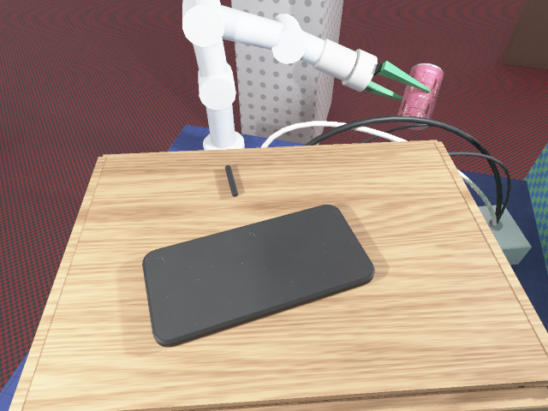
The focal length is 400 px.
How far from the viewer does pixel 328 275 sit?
0.282 m

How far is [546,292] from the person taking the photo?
633 mm

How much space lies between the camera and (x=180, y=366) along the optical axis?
248 millimetres

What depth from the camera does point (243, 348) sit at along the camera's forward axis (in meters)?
0.255

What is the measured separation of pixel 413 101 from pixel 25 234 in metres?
1.530

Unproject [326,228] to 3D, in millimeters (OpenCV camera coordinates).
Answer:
(41, 18, 311)

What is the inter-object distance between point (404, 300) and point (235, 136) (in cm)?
61.8

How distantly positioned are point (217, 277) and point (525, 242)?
22.21 inches

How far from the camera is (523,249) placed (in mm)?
634

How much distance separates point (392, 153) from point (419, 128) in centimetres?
50.3

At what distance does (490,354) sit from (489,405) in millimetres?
30

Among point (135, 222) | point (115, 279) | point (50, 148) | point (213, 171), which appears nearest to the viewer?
point (115, 279)

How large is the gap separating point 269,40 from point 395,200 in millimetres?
492

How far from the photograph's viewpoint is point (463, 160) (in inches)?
73.83

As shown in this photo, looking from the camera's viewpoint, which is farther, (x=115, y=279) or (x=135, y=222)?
(x=135, y=222)

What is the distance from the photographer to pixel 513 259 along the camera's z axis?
0.652 metres

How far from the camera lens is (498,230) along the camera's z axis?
65.1cm

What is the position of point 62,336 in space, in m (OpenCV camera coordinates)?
(-0.139, 0.086, 0.261)

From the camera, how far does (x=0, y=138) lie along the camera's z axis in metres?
2.001

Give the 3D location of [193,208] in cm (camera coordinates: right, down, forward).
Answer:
(-6.8, 0.3, 33.6)

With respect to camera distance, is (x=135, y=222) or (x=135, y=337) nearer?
(x=135, y=337)

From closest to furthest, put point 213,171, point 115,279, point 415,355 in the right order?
point 415,355 → point 115,279 → point 213,171

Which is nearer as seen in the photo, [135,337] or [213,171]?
[135,337]
